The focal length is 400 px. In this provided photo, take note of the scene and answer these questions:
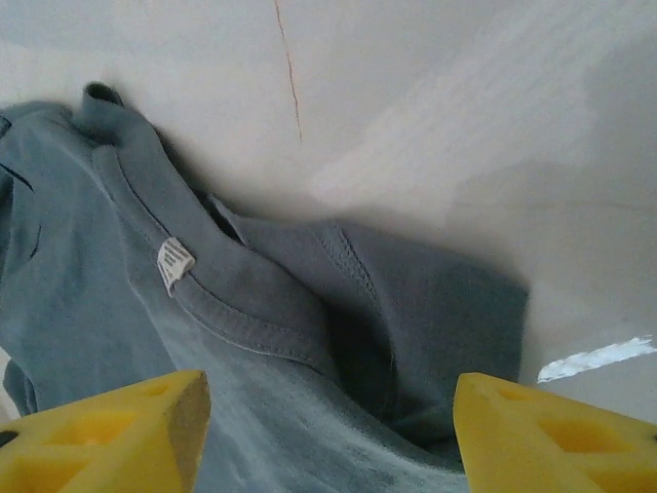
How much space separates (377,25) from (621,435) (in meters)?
0.121

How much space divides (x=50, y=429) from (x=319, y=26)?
0.134m

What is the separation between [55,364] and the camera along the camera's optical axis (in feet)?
1.016

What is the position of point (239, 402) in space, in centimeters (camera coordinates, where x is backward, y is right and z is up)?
(-14.0, -3.0, -5.4)

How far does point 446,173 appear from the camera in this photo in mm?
127

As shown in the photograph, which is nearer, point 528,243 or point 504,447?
point 504,447

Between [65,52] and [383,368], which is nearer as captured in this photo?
[383,368]

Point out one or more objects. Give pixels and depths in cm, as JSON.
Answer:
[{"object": "folded sleeve", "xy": [441, 308], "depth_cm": 12.6}, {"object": "small white label", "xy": [175, 263], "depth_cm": 16.4}, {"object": "collar", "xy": [236, 308], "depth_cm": 14.1}]

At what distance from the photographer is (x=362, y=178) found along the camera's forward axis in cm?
14.4

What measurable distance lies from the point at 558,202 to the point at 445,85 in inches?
1.84

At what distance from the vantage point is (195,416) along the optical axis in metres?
0.087

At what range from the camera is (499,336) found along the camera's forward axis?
125mm

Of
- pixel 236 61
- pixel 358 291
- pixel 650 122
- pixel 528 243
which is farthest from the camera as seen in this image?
pixel 236 61

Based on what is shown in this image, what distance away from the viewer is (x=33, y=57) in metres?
0.256

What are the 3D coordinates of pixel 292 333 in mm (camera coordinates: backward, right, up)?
(-132, -11, -28)

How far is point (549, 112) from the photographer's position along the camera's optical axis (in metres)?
0.106

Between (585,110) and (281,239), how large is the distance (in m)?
0.103

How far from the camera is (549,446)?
61 mm
